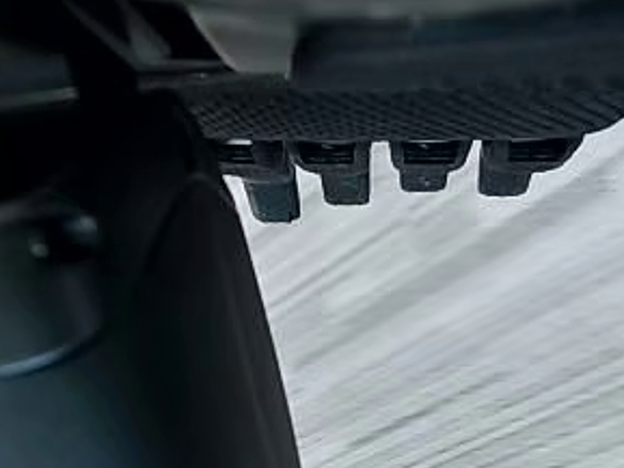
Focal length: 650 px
What's the depth to point (469, 130), in centimetres?
Around 8.1 centimetres.
Say whether point (594, 425) is located less than 40 centimetres from the camera that shot this. Reply YES or NO.
NO
Tell me the distance from the camera to point (609, 152). Report lengths in centimetres.
I'd estimate 64.8 centimetres.
